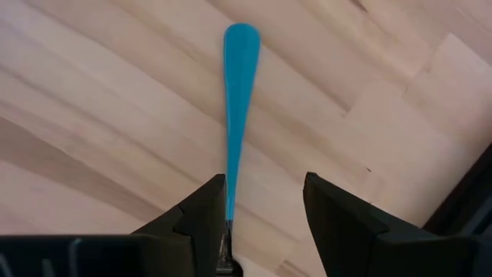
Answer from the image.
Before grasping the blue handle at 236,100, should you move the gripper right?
Nope
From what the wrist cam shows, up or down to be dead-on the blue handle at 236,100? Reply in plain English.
Should be up.
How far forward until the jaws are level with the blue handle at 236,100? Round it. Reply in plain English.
Close to 5 cm.
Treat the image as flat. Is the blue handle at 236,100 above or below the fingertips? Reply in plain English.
In the image, the blue handle at 236,100 is above the fingertips.
